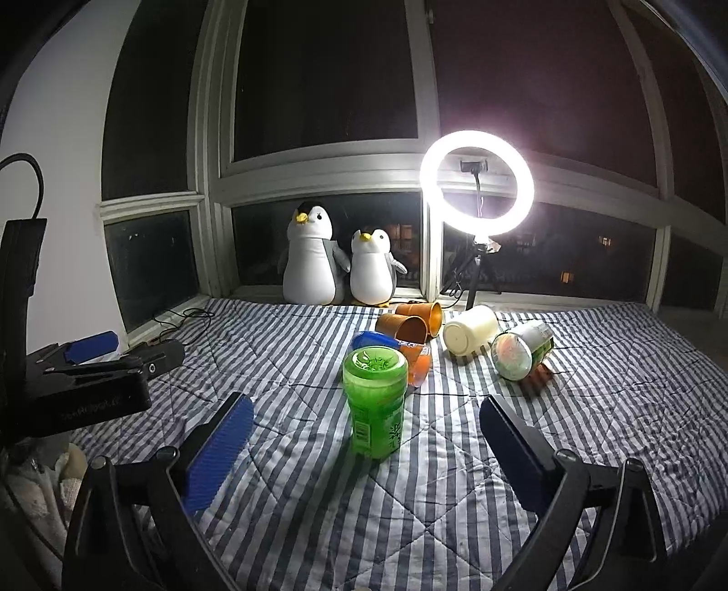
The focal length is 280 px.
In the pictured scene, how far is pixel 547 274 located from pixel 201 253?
3.843 feet

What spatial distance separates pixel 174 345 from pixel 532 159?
2.911 ft

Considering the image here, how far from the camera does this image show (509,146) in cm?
43.9

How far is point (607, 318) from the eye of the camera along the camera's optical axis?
552 mm

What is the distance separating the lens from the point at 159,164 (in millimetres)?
613

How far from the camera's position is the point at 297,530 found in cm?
20.9

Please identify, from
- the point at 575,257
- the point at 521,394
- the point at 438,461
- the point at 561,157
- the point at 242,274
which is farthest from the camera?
the point at 242,274

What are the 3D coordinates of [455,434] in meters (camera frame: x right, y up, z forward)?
(0.116, -0.155, 0.330)

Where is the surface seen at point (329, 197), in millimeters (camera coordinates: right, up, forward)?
(-113, 359, 804)

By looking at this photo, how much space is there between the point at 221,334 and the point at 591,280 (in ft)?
3.73

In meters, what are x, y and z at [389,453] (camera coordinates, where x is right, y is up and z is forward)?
(0.028, -0.167, 0.308)

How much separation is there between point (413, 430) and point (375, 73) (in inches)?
35.47

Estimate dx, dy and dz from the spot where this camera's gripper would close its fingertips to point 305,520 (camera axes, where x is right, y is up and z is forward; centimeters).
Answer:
(-6.2, -16.9, 9.2)

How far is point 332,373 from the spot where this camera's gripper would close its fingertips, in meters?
0.36

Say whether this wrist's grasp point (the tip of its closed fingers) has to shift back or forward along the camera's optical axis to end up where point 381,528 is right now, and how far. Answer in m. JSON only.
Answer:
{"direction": "forward", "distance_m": 0.086}

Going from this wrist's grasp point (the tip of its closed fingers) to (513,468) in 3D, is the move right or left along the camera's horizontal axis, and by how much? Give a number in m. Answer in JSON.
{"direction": "right", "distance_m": 0.049}

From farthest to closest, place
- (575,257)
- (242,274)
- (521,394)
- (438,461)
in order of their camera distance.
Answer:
(242,274) → (575,257) → (521,394) → (438,461)

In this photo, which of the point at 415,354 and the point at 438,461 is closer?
the point at 438,461

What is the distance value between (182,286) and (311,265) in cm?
49.9

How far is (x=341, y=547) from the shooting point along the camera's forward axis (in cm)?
19.4

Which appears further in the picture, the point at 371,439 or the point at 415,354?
the point at 415,354

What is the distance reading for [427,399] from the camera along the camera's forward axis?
0.40 m

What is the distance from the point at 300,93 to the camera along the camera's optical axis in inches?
25.97

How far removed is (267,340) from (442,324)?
396 millimetres

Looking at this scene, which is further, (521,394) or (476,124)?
(476,124)

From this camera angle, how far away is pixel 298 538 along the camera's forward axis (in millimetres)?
201

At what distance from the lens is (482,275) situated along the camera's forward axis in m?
0.81
